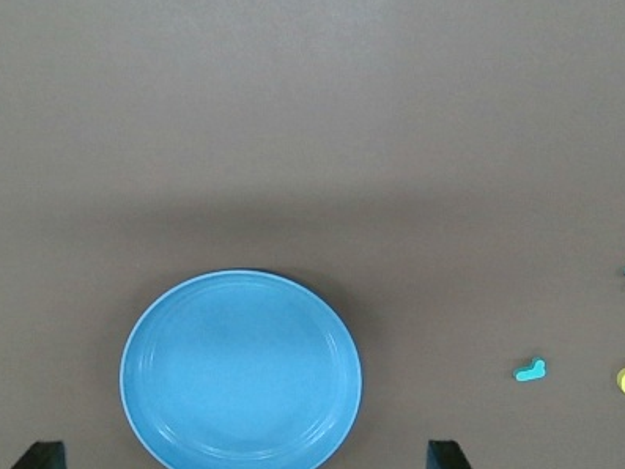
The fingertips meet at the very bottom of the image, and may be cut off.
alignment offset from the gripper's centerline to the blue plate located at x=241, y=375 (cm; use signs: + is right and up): (-2.8, -9.7)
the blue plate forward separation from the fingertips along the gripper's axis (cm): 34.6
